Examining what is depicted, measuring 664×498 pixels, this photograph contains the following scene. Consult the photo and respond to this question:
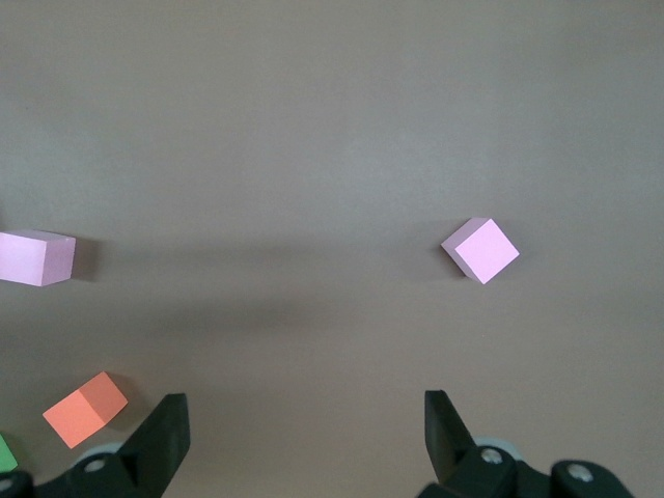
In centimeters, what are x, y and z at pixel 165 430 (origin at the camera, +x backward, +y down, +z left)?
(-12.8, 5.8, 5.4)

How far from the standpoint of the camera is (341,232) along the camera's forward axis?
1.830 feet

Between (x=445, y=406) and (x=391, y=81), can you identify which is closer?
(x=445, y=406)

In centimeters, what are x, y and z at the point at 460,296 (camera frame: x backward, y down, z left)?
(-56.8, 6.5, -17.8)

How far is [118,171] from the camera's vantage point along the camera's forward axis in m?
0.55

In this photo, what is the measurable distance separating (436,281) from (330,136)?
0.25m

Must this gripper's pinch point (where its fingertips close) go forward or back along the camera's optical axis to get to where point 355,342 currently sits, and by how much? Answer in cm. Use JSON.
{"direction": "forward", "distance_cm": 41.1}

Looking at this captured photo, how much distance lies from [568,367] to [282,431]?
427 millimetres

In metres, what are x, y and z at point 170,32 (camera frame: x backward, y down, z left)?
(-0.527, -0.289, 0.217)

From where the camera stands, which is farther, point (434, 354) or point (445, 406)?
point (434, 354)

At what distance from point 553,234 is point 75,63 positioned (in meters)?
0.69

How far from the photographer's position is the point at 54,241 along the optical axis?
1.675 ft

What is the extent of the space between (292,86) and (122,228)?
0.997 ft

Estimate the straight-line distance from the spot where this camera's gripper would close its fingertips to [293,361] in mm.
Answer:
428

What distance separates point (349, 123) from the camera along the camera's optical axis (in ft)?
1.78

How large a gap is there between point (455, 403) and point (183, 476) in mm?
421

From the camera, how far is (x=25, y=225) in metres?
0.56

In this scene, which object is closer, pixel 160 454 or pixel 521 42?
pixel 160 454

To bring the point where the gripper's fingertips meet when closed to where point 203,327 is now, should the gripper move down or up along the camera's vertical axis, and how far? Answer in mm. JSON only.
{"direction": "down", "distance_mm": 49}

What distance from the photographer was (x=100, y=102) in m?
0.54

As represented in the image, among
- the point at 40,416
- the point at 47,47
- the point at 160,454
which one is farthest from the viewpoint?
the point at 40,416

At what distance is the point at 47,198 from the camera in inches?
21.64

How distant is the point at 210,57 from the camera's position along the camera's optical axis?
0.53 metres

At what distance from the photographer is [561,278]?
0.57m

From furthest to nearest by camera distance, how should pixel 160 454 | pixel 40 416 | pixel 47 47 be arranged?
pixel 40 416 → pixel 47 47 → pixel 160 454

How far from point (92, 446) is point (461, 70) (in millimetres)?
753

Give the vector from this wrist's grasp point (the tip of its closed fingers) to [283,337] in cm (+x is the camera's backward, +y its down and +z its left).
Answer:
(-41.0, 6.5, 6.2)
